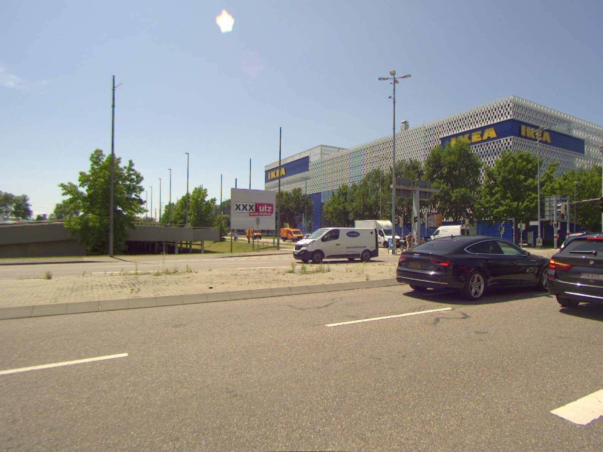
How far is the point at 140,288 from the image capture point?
790cm

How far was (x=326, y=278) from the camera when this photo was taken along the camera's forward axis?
31.7 ft

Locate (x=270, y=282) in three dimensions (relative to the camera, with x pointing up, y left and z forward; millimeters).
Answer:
(-1317, 743, 9023)

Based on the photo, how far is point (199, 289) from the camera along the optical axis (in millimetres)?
7993

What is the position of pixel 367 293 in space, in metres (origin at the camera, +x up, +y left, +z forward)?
(-1.49, -1.50, 8.42)

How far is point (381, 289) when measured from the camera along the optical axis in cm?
905

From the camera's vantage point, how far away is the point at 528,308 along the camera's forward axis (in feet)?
22.5

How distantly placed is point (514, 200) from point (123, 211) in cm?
5570

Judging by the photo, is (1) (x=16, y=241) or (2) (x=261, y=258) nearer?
(2) (x=261, y=258)

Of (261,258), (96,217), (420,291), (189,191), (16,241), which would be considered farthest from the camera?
(189,191)

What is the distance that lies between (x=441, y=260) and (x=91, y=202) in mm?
27427

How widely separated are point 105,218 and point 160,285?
69.3ft

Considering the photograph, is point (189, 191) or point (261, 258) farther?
point (189, 191)

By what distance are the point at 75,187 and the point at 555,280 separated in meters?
29.4

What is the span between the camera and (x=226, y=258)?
22213 mm

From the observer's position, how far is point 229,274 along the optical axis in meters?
10.8

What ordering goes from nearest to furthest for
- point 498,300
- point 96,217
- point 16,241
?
point 498,300, point 96,217, point 16,241

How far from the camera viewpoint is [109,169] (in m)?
24.7

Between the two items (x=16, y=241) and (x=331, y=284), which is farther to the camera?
(x=16, y=241)

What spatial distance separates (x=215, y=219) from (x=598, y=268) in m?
59.0

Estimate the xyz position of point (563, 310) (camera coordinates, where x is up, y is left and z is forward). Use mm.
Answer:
(-1499, -4858, 6761)

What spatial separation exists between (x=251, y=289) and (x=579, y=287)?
632cm

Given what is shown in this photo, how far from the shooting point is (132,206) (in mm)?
29836
